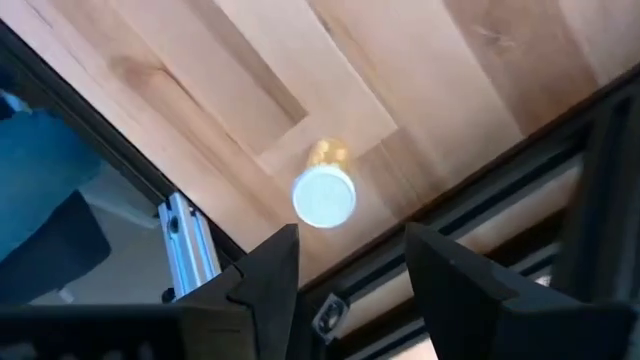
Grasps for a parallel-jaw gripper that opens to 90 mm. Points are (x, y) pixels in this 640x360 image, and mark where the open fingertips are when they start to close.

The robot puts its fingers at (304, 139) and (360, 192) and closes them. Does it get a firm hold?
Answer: Yes

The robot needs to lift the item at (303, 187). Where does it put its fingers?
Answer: [[278, 168], [373, 177]]

